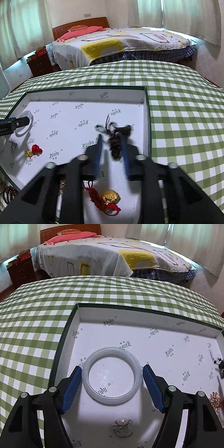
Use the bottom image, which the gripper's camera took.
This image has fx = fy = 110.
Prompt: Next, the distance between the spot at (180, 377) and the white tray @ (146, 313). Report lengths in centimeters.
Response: The distance is about 10.9 cm.

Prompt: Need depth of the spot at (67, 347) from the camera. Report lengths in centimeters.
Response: I'd say 12.4 cm.

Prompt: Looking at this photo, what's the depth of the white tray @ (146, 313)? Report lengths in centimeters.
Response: Around 15.6 cm.

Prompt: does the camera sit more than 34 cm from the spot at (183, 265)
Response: yes

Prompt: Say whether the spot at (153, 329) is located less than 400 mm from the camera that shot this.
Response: yes

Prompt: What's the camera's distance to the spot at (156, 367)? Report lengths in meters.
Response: About 0.135 m.

